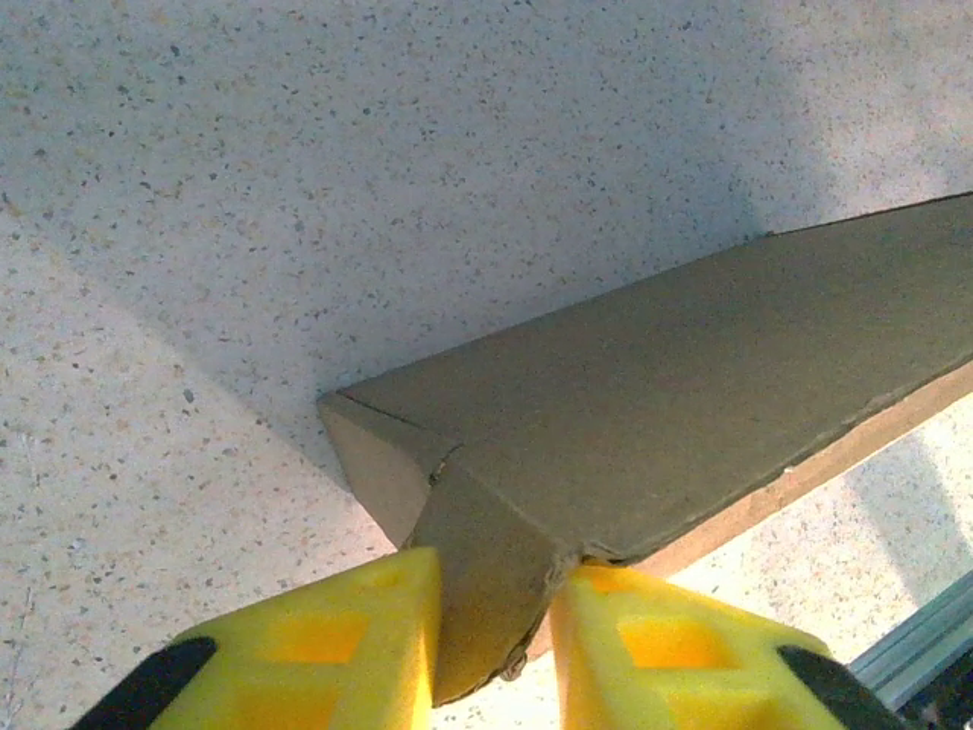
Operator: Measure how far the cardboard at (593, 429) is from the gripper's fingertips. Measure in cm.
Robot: 4.6
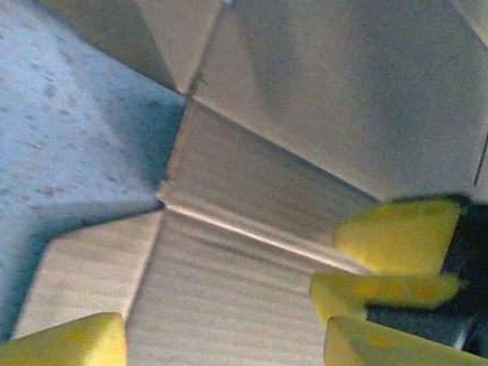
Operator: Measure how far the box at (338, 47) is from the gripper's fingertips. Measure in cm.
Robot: 20.6
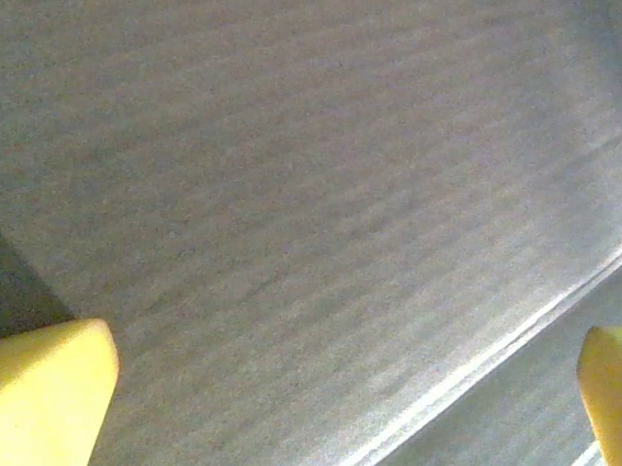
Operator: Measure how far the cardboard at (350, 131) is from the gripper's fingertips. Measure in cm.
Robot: 5.7
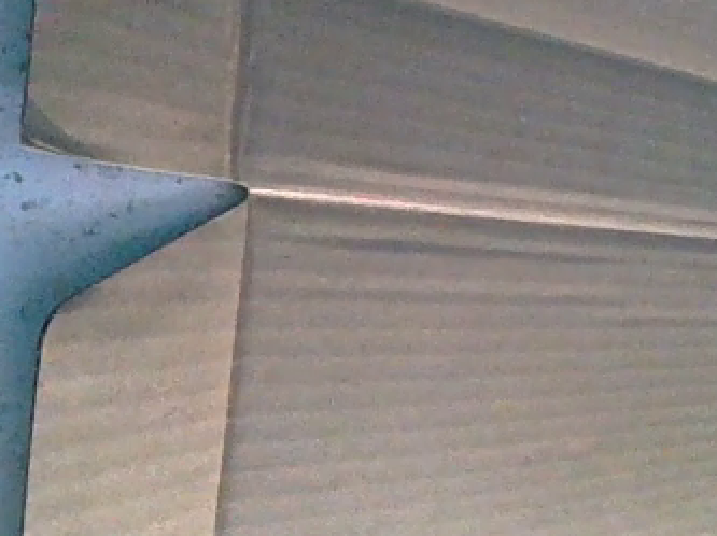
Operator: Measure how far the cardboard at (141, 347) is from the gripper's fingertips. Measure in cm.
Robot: 9.4
